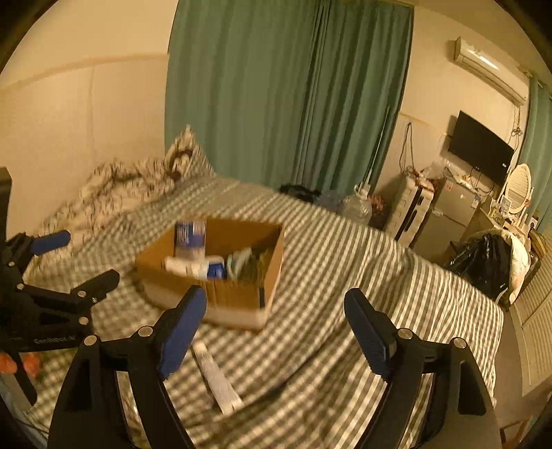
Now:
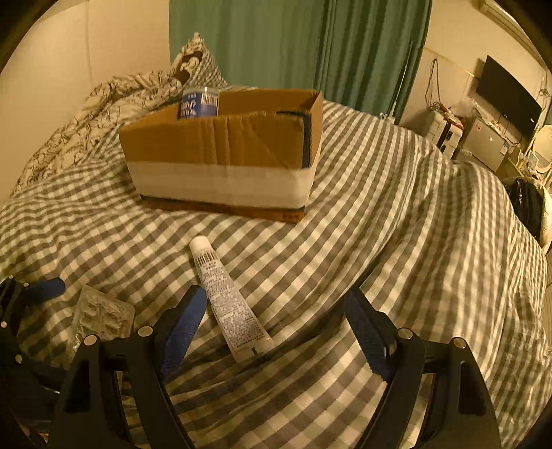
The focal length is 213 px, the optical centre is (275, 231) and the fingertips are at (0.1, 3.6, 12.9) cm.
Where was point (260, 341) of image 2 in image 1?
[236, 402]
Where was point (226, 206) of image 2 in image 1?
[215, 322]
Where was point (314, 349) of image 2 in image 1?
[265, 406]
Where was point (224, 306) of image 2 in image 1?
[215, 383]
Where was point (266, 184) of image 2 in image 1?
[239, 315]
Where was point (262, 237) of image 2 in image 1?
[237, 343]
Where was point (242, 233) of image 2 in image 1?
[224, 340]
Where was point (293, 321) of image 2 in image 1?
[255, 392]
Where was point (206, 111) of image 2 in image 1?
[196, 242]
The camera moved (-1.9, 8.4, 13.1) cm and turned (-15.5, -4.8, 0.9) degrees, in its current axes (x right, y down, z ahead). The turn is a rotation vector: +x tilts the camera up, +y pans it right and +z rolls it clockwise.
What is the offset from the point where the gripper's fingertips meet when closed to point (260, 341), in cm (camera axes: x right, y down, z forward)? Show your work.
Same point in image 1: (236, 402)
Lens distortion: too large to triangulate
Depth ~ 14.6 cm
Right of the camera ~ -1.2 cm
Down from the camera ~ 8.3 cm
From the fingertips = (right, down, depth) - fingertips = (-1.2, 8.3, 14.6) - (0.1, 3.6, 12.9) = (-1.3, 4.7, 1.7) cm
Is that point where the fingertips would close? no
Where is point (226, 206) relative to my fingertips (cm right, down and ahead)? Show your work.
Same point in image 1: (215, 322)
Lens distortion: too large to triangulate
Depth ~ 21.2 cm
Right of the camera ~ -5.0 cm
Down from the camera ~ -2.6 cm
From the fingertips = (right, down, depth) - fingertips = (-5.0, -2.6, 21.2) - (0.1, 3.6, 12.9) = (-5.1, -6.2, 8.3) cm
Is that point where the fingertips would close? no
